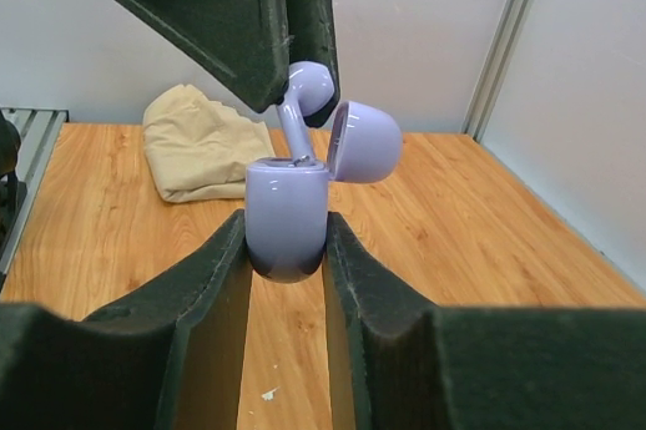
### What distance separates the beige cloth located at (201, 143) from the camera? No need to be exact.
It's 0.69 meters away.

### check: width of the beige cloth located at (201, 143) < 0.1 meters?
No.

